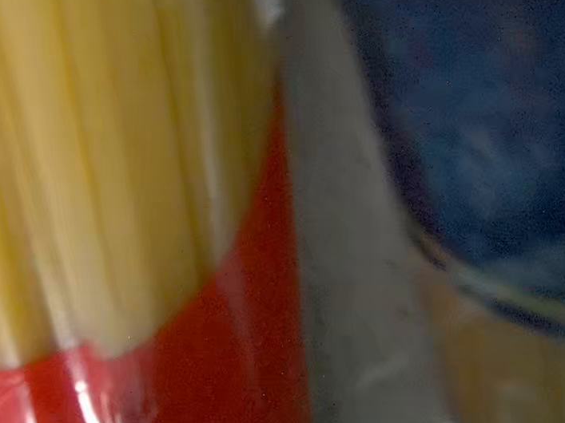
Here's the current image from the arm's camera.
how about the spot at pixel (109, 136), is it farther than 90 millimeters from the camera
No
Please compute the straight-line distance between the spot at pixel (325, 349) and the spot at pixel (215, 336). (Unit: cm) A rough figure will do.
2 centimeters
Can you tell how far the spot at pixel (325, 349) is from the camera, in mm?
92 millimeters
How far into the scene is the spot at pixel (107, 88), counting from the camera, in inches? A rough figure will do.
3 inches
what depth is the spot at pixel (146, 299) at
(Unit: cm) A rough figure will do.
8 centimeters
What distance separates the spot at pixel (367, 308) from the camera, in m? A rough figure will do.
0.09 meters
